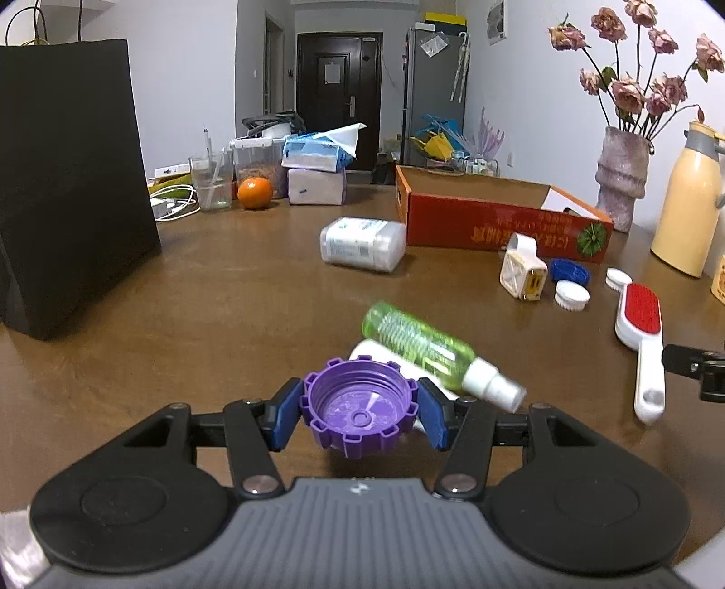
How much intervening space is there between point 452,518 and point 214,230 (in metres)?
0.52

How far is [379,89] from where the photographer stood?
4038mm

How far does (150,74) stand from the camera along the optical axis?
2.03 metres

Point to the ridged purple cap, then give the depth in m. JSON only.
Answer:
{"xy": [360, 410], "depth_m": 0.143}

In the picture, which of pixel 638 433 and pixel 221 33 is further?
pixel 221 33

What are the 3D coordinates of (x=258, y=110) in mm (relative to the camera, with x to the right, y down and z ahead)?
(-1038, -1929, 2906)

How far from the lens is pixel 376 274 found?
36.9 cm

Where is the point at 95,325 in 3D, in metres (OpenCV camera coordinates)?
(-0.272, 0.024, 0.268)

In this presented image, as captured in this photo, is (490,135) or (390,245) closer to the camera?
(390,245)

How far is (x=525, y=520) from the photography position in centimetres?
4.4

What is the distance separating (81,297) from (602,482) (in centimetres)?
45.5

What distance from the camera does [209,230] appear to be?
1.583 feet

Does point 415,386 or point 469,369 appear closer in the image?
point 415,386

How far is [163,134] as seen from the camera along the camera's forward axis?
2.35m

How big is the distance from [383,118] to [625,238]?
4.42 m

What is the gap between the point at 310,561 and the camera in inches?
1.55

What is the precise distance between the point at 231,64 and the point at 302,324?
111.87 inches

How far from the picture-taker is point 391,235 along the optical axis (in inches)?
13.92
